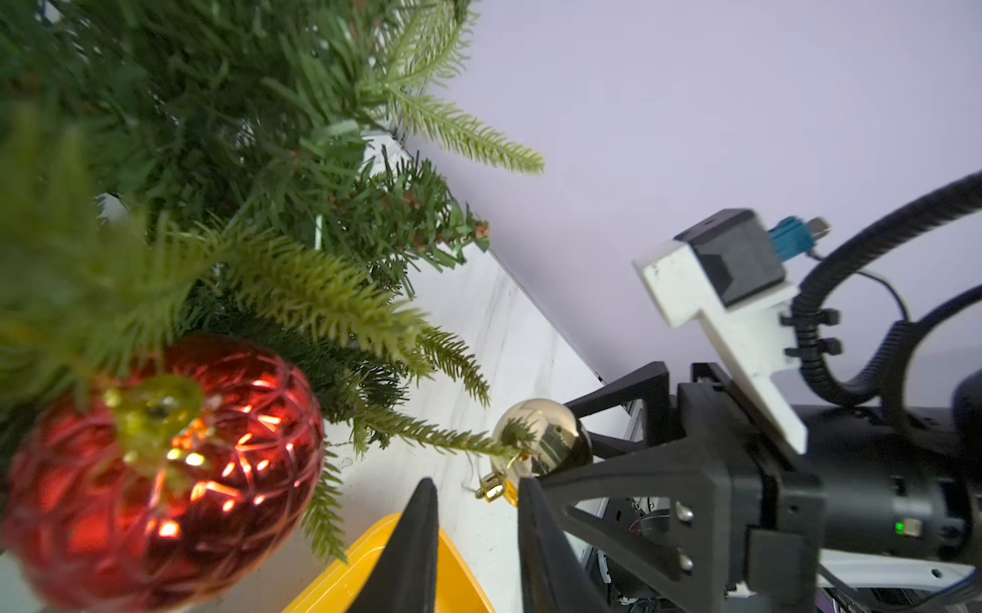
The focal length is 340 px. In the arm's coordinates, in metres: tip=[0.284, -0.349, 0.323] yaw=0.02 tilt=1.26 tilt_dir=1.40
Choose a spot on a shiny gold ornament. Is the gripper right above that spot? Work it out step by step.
Shiny gold ornament: at (540, 426)
Spot straight below the gripper: (319, 581)
Offset right in the picture ≈ 0.057 m
Offset up in the picture ≈ 0.047 m
Picture right, in the arm's axes = (cos(yaw), sin(yaw)) = (cos(0.02), sin(0.02)) = (1.000, 0.020)
Picture up, in the arm's axes = (-sin(yaw), cos(yaw)) = (-0.020, 1.000)
Move = offset right · picture right + offset up · picture up = 0.057 · (1.000, 0.020) + 0.047 · (-0.020, 1.000) = (0.056, 0.048) m
Target = tip + move = (0.284, -0.349) + (0.056, 0.048) = (0.340, -0.301) m
Length of the move = √(0.056² + 0.048²) = 0.074 m
Lined up (within 0.02 m)? 0.074 ≥ 0.02, so no
